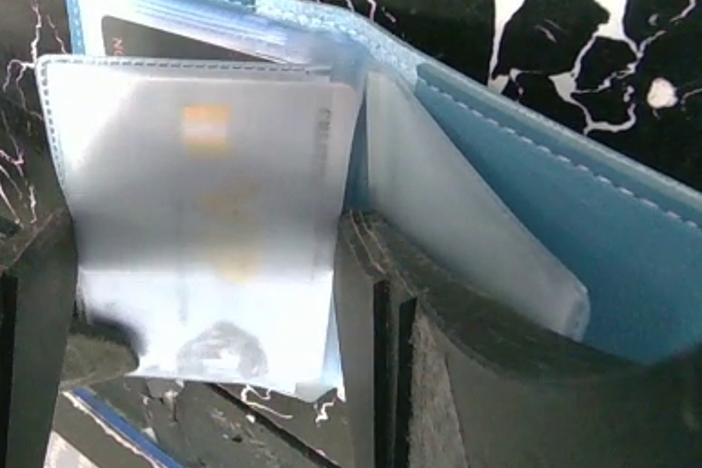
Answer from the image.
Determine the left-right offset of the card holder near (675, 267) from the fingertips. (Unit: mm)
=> right by 72
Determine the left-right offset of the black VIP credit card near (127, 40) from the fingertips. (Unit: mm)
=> left by 18
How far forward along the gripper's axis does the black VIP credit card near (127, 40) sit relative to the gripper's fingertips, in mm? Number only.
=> 38
